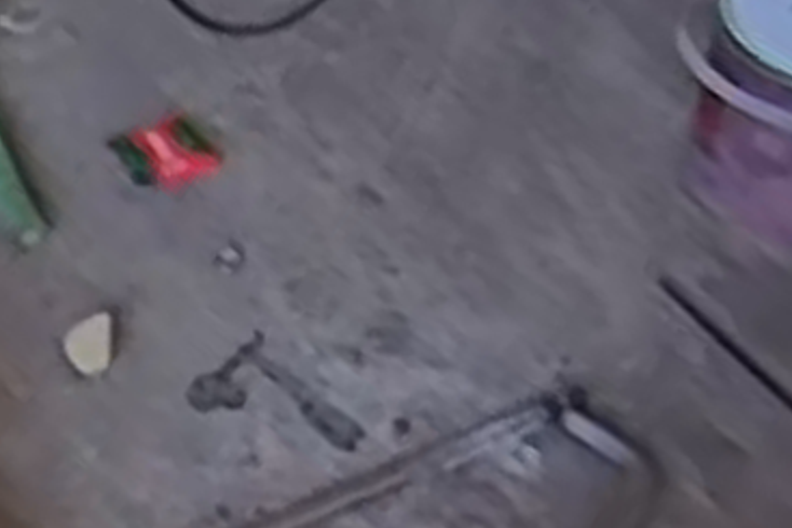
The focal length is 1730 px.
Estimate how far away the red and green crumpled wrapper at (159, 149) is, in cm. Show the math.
Opposite edges: (125, 172), (212, 139)
Actual span ≈ 7.2 cm
Span in the image = √((212 − 125)² + (172 − 139)²) = 93 px
Depth = focal length × actual span ÷ span in the image = 1730 × 7.2 ÷ 93 = 133.9 cm
